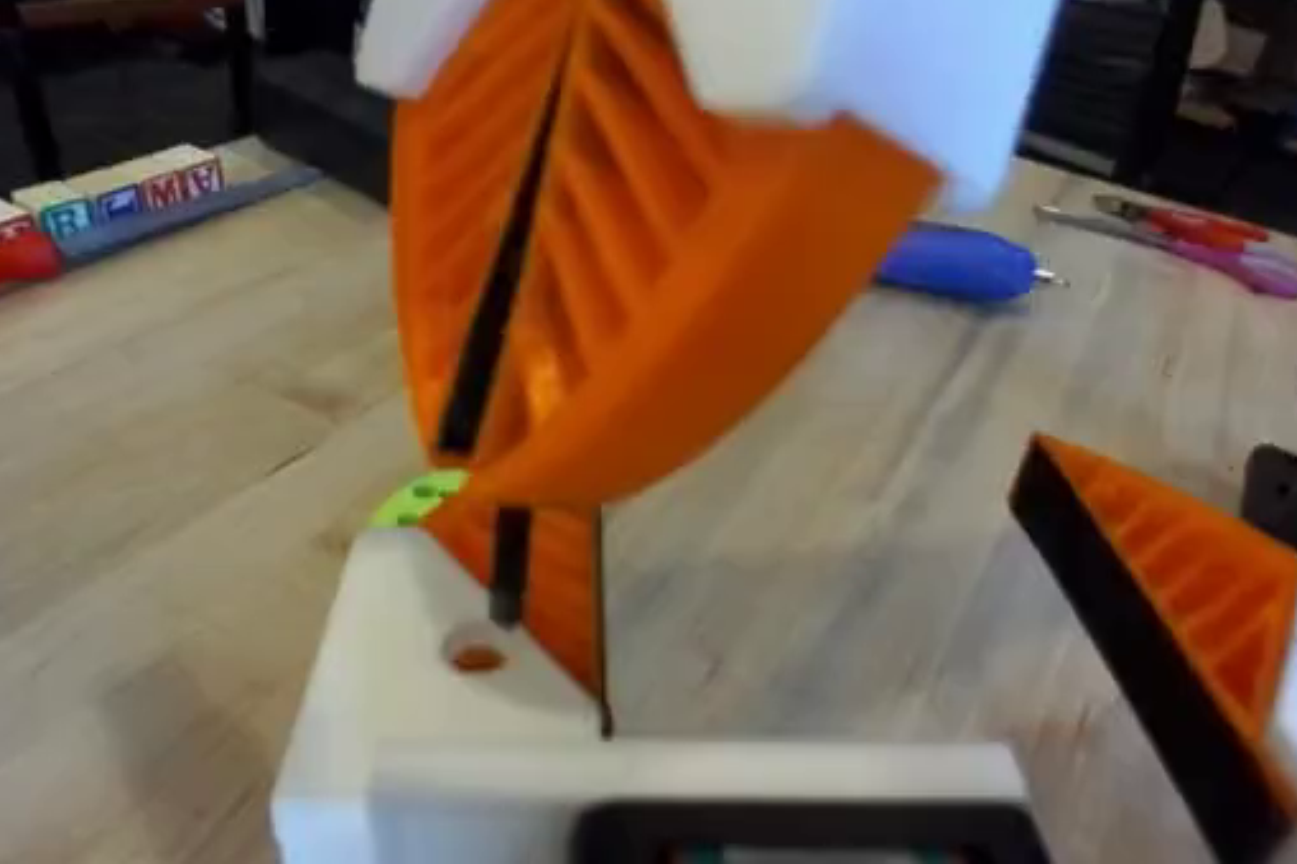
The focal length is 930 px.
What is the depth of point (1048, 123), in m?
1.67
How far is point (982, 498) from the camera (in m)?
0.46
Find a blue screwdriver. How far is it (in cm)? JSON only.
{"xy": [954, 263], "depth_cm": 59.8}
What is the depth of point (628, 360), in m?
0.10
